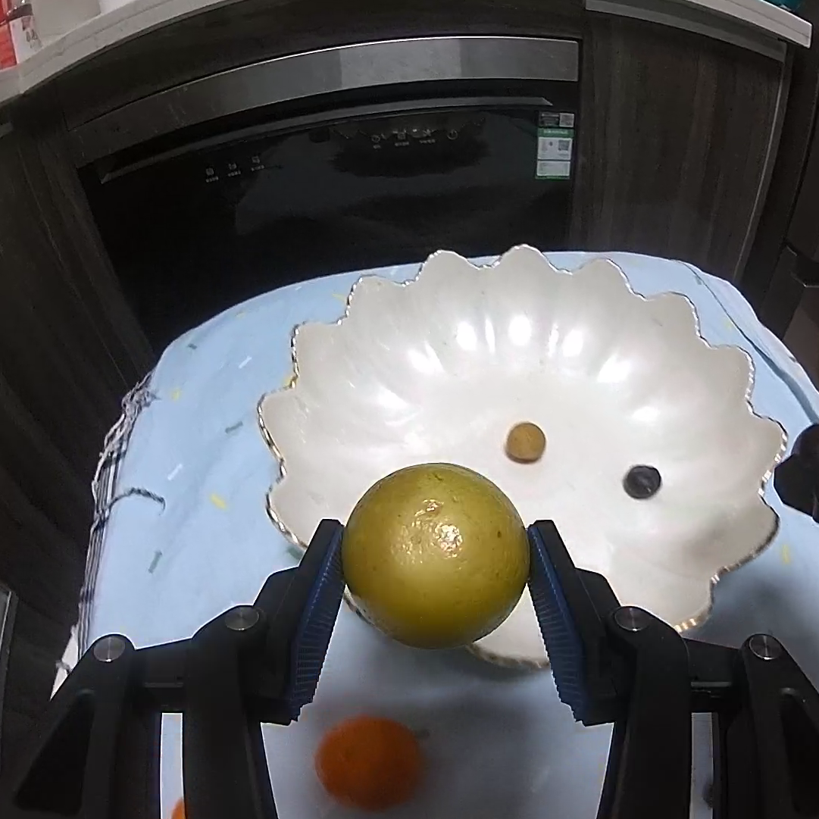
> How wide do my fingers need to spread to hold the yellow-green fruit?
I'd estimate 0.042 metres.
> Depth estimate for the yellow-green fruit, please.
Depth: 0.092 metres.
